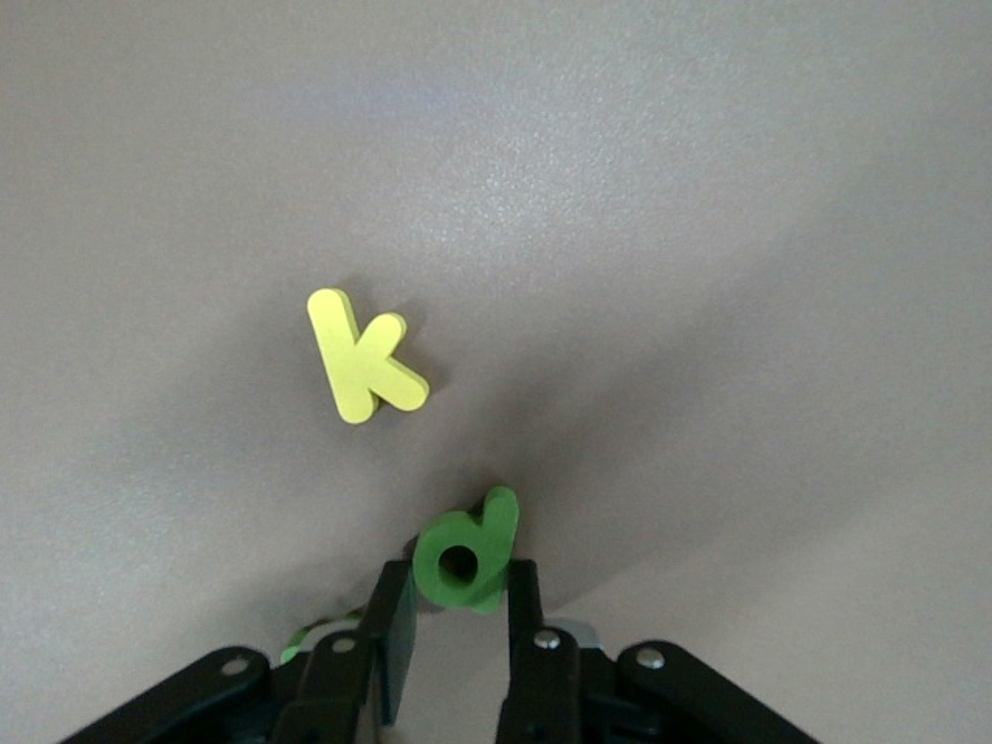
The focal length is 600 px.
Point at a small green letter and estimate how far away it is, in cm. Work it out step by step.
Pixel: (462, 551)
Endpoints: (421, 535), (510, 554)
Apparent size = √((510 − 421)² + (554 − 535)²) = 91 px
Actual size ≈ 2.3 cm
Distance = focal length × actual size / apparent size = 600 × 2.3 / 91 = 15.2 cm
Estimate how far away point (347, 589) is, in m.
0.16
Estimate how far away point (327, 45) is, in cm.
14.0
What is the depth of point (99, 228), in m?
0.15
